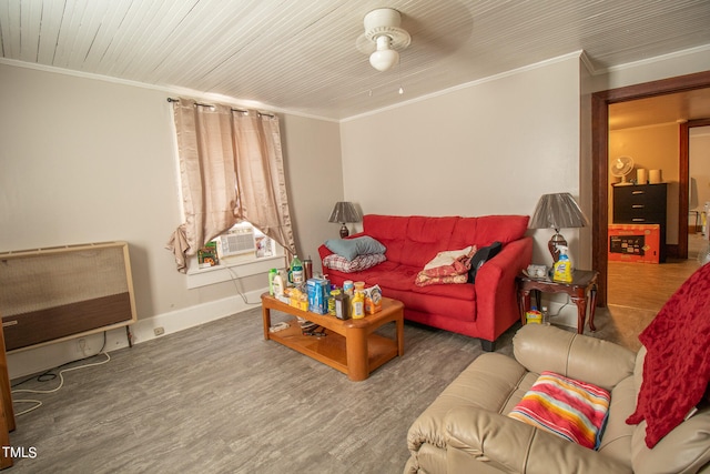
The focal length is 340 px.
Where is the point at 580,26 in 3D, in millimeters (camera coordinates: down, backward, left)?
(-1472, -2340, -1576)

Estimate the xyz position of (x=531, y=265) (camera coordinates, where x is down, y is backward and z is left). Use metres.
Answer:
(0.24, -2.79, -1.48)

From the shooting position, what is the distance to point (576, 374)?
4.63 ft

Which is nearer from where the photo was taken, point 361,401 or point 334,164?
point 361,401

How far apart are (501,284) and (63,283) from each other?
3.32 meters

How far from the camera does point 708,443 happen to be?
0.68m

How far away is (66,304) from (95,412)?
37.1 inches

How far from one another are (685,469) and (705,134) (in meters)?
8.28

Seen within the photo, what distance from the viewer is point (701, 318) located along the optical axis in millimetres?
829

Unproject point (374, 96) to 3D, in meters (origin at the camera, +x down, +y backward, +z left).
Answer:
(-1.57, -3.74, -0.22)

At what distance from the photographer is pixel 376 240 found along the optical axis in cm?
402

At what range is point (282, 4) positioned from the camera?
1.95 meters

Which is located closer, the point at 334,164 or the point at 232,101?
the point at 232,101

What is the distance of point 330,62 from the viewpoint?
2787mm

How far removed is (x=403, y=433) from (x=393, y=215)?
2832 millimetres

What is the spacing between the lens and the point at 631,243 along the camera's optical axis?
555 cm

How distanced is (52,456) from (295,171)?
333 centimetres

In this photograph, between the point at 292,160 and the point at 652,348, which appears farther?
the point at 292,160

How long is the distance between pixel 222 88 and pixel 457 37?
2223 millimetres

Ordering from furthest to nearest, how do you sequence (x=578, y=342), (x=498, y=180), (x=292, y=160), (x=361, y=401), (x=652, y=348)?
(x=292, y=160), (x=498, y=180), (x=361, y=401), (x=578, y=342), (x=652, y=348)

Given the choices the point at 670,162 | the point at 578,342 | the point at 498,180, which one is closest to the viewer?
the point at 578,342

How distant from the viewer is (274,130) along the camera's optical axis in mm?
3924

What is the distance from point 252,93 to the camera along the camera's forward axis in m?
3.49
